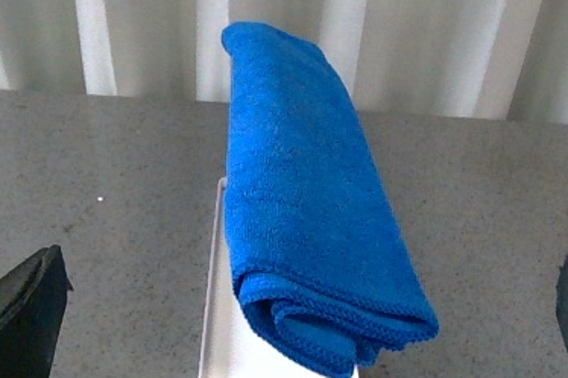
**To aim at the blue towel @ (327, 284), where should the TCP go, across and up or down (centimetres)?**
right by 3.0 / down by 14.2

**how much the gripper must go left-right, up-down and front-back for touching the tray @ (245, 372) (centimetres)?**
left by 1.2 / down by 26.8 / forward by 20.0

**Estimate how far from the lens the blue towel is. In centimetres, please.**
30.3

